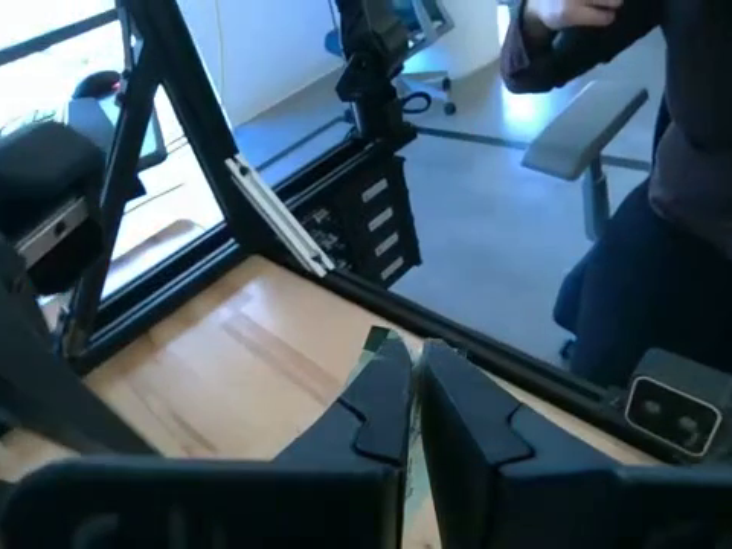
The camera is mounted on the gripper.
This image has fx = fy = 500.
What distance separates the surface at (224, 60) from the camera?
Answer:
312.7 centimeters.
What distance separates the surface at (618, 159) from the camera?
Answer:
211.3 centimeters.
What distance separates the surface at (255, 131) from the camera?
Answer:
318.7 centimeters.
What distance separates the surface at (382, 392) from the camera?
Answer:
7.8 centimeters.
What distance separates the surface at (81, 217) from the camera?
Answer:
18.3 centimeters.
What distance separates the surface at (188, 298) from the camera?
Answer:
52.2 centimeters.
Tell me how far into the scene the surface at (124, 171) sits, measured from the camera.
Answer:
43.5 centimeters.
